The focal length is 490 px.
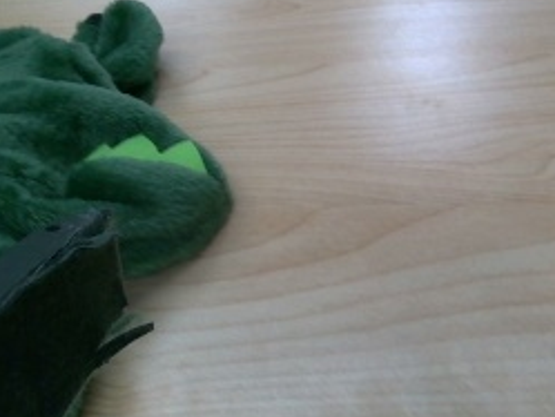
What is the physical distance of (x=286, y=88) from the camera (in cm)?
25.0

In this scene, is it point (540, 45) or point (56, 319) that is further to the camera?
point (540, 45)

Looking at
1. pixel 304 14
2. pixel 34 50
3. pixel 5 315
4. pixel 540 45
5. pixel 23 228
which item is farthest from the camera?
pixel 304 14

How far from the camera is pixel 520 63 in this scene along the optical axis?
23.1cm

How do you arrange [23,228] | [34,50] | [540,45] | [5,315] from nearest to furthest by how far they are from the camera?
[5,315] → [23,228] → [34,50] → [540,45]

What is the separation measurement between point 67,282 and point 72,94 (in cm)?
14.2

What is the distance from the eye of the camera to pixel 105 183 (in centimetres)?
17.5

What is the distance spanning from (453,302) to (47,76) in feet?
0.607

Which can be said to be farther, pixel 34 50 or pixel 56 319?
pixel 34 50

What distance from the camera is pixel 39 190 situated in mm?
182

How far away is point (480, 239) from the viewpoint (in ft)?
0.576

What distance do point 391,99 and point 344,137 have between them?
33mm

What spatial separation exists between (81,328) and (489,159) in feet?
0.574

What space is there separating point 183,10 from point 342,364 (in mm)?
254

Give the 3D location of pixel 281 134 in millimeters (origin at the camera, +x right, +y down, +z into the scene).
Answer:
(3, -35, 229)

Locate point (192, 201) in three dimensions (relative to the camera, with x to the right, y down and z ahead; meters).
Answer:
(-0.030, -0.003, 0.181)

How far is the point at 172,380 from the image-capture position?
0.166m

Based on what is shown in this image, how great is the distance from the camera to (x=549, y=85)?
0.715ft

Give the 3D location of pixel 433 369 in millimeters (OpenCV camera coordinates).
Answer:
(50, 51, 151)

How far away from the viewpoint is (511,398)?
5.58 inches

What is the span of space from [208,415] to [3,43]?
0.179 metres

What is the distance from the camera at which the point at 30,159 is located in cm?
18.5

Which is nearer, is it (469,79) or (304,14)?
(469,79)
